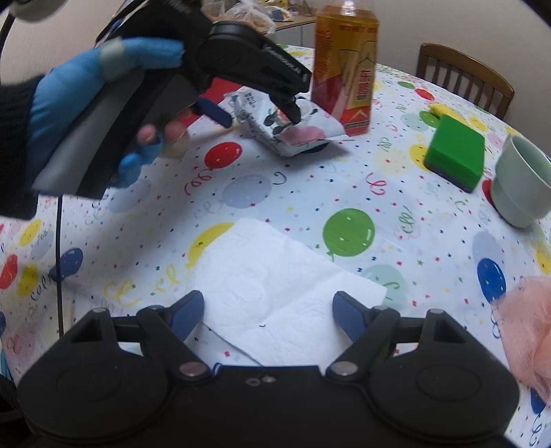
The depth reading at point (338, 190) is 8.8 in.
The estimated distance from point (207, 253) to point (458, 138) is 11.9 in.
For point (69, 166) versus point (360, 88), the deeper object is point (360, 88).
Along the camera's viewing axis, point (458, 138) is 9.0 in out.
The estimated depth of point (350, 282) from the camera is 6.7 in.
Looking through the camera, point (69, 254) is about 7.9 in away.
